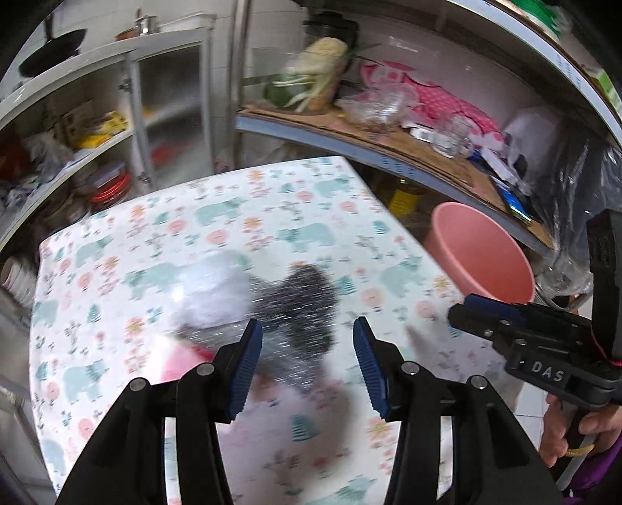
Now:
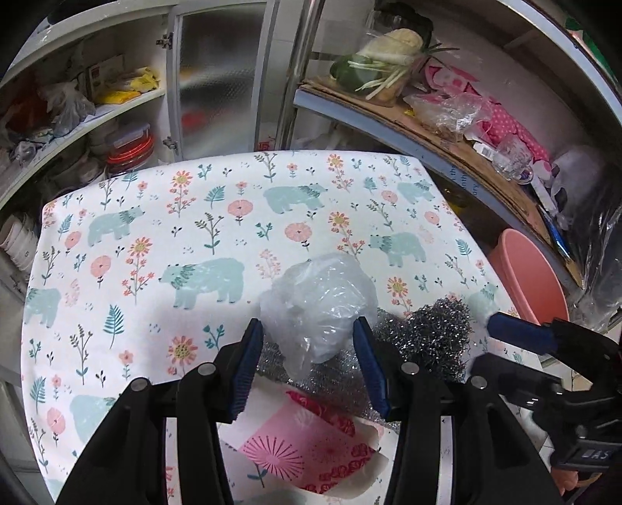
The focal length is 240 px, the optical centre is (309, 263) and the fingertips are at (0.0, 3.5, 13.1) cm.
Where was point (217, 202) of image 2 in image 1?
[161, 224]
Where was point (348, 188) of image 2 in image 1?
[265, 195]
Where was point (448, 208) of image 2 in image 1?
[368, 194]
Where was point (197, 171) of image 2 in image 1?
[148, 203]
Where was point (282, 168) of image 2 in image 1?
[211, 189]
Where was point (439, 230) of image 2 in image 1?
[354, 216]
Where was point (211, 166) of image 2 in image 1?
[158, 197]
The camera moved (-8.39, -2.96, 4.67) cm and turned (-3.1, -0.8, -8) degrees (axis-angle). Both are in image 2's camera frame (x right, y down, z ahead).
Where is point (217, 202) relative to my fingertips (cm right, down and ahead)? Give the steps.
In image 1: (161, 224)
Lens distortion: too large to triangulate
Estimated depth ≈ 20.4 cm
Right of the camera ≈ -8.4 cm
Down from the camera ≈ -5.6 cm
From the fingertips = (right, down, depth) − fingertips = (-8.4, -5.6, 20.4) − (0.0, 3.5, 13.1) = (-8.4, -9.1, 7.3) cm
Between the fingers? no
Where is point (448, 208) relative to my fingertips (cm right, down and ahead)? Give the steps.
In image 1: (368, 194)
Lens distortion: too large to triangulate
Estimated depth ≈ 27.5 cm
Right of the camera ≈ 18.6 cm
Down from the camera ≈ -7.4 cm
From the fingertips = (right, down, depth) − fingertips = (18.6, -7.4, 27.5) − (0.0, 3.5, 13.1) = (18.6, -10.9, 14.4) cm
Between the fingers? no
